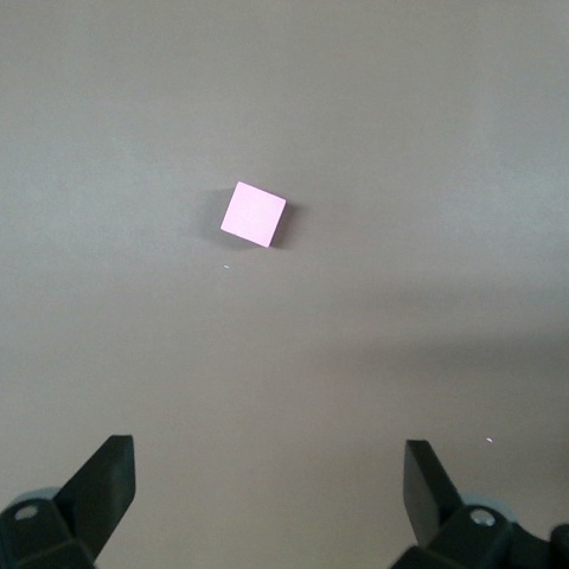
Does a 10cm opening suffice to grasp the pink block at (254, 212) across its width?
Yes
